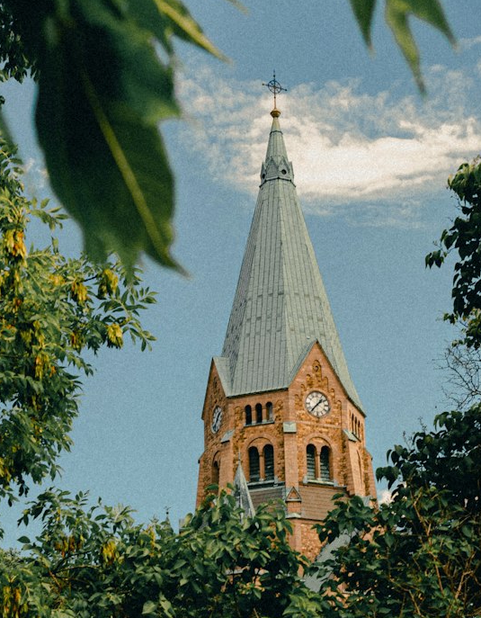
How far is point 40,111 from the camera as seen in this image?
0.89 m

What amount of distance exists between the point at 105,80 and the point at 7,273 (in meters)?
7.37

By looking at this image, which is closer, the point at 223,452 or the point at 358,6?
the point at 358,6

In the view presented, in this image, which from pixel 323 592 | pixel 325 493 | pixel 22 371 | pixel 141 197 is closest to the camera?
pixel 141 197

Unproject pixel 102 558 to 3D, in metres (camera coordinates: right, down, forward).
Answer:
(-1.30, 2.37, 9.42)

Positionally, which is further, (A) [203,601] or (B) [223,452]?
(B) [223,452]

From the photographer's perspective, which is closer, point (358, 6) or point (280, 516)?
point (358, 6)

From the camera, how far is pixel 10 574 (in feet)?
26.0

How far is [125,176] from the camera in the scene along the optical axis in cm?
86

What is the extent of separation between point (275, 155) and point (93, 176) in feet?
195

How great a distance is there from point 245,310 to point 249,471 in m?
9.60

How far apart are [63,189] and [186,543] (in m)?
8.81

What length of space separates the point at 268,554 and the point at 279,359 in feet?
140

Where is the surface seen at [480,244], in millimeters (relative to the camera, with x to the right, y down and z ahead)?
(2608, -704, 10654)

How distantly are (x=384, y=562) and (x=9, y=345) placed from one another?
4.21 meters

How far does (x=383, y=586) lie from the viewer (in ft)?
31.8

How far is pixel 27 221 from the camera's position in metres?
8.29

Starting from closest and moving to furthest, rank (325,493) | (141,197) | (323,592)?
(141,197) < (323,592) < (325,493)

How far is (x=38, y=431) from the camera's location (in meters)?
8.64

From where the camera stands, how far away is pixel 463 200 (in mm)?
10773

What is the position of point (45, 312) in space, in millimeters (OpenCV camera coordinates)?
(-1621, 34, 8404)

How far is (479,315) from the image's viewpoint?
10473mm

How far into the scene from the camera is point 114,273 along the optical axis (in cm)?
878
